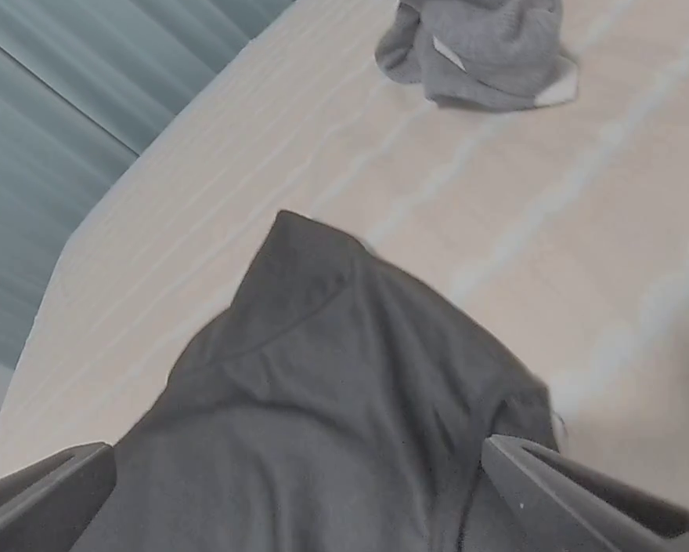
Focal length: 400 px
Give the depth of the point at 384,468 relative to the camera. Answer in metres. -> around 0.178 m
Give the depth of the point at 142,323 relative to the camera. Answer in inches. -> around 16.6 in
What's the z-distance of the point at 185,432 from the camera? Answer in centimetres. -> around 26.9 cm
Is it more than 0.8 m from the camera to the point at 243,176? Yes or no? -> no
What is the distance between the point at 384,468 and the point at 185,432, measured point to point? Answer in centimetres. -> around 16.2 cm
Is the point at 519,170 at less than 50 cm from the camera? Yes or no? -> yes
